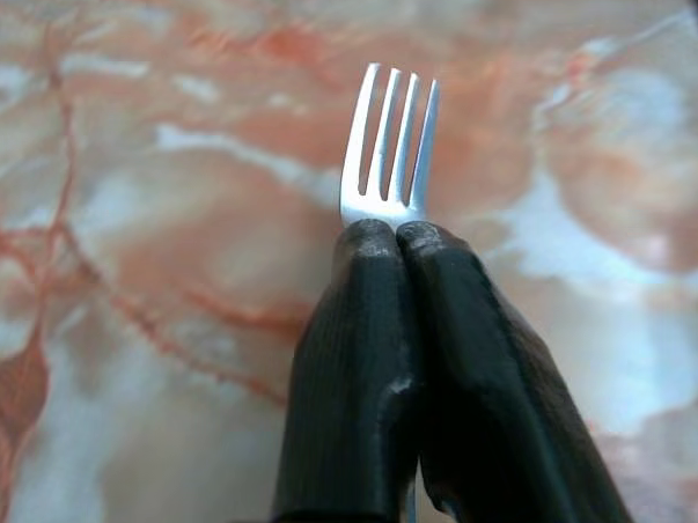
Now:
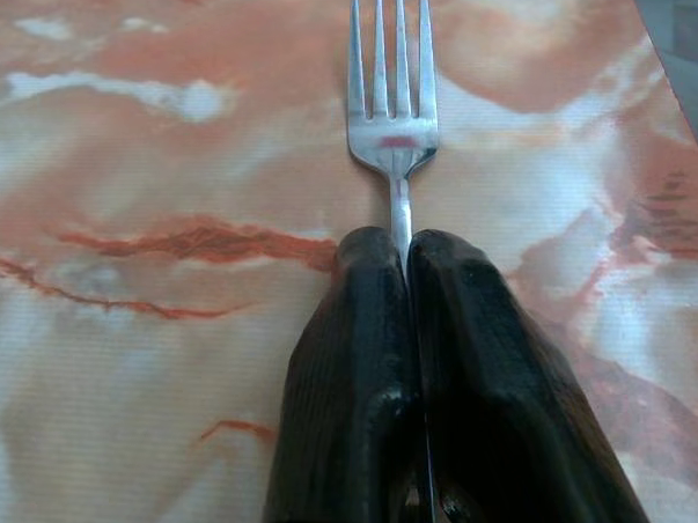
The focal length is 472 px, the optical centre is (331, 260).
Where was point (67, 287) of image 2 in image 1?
[185, 348]
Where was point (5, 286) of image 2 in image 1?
[126, 333]
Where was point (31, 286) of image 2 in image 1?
[151, 339]
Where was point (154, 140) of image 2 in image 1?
[284, 218]
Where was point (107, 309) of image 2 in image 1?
[220, 380]
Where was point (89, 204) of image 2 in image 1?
[216, 268]
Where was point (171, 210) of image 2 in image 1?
[294, 292]
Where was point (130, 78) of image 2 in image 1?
[268, 151]
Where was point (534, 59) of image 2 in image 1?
[662, 217]
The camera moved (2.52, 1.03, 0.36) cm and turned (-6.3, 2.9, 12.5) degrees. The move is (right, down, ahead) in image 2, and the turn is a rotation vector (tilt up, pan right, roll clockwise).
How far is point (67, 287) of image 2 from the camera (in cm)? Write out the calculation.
In image 1: (185, 348)
Lens distortion: small
Corrected for the turn = (185, 348) rotated by (6.3, -2.9, -12.5) degrees = (178, 328)
Parallax in x = 178 - 67 = 111 px
Pixels from centre = 178 - 331 = -153 px
Depth = (focal length × move right - pixels from centre × move ahead) / parallax = (472 × 2.52 - (-153) × 0.36) / 111 = (1189.44 - (-55.08)) / 111 = 1244.52 / 111 = 11.2 cm
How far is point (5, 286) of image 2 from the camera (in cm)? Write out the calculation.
In image 1: (126, 333)
Lens distortion: small
Corrected for the turn = (126, 333) rotated by (6.3, -2.9, -12.5) degrees = (116, 327)
Parallax in x = 116 - 5 = 111 px
Pixels from centre = 116 - 331 = -215 px
Depth = (focal length × move right - pixels from centre × move ahead) / parallax = (472 × 2.52 - (-215) × 0.36) / 111 = (1189.44 - (-77.4)) / 111 = 1266.84 / 111 = 11.4 cm
